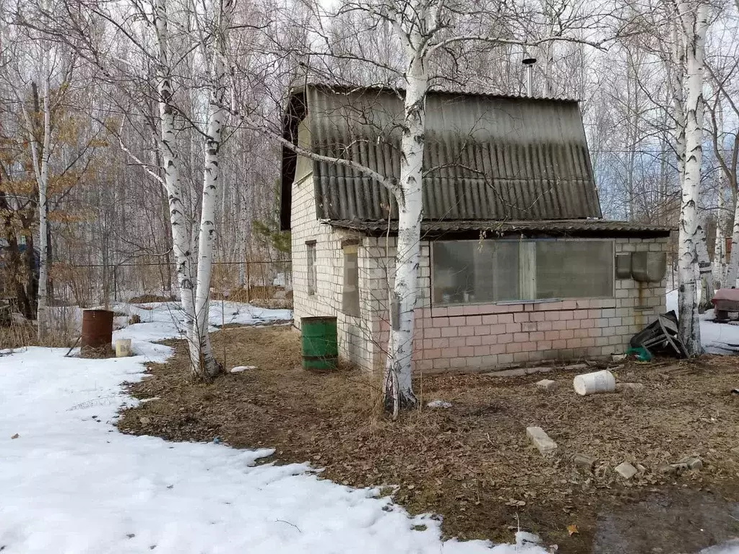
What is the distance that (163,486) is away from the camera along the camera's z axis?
362 centimetres

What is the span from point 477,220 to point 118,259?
771 inches

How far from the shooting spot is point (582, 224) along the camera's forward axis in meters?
7.90

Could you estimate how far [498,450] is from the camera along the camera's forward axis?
4283 mm

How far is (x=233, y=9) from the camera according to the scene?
620 centimetres

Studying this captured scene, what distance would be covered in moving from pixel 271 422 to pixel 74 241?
1421cm

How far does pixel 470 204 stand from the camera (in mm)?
8539

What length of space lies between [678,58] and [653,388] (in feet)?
19.5

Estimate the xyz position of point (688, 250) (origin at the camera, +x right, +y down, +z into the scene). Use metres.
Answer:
(5.16, -0.43, 7.90)

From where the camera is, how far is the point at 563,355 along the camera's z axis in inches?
314

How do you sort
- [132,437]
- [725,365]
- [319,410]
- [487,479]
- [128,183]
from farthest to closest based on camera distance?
[128,183] > [725,365] > [319,410] > [132,437] > [487,479]

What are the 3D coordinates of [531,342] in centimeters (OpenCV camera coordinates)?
(260, 105, 782)

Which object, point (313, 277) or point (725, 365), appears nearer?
point (725, 365)

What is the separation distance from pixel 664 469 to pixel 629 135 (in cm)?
2205

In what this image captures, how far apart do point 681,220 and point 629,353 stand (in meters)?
2.32

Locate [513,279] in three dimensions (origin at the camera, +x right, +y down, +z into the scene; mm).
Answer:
(2271, 34, 7697)

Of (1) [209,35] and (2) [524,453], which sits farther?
(1) [209,35]

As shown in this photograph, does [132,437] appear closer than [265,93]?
Yes

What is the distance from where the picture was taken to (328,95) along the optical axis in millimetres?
8075

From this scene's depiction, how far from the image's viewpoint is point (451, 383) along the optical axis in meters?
6.71

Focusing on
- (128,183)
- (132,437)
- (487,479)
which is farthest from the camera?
(128,183)

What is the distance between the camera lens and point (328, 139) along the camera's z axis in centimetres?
830

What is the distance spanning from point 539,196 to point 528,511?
22.0ft
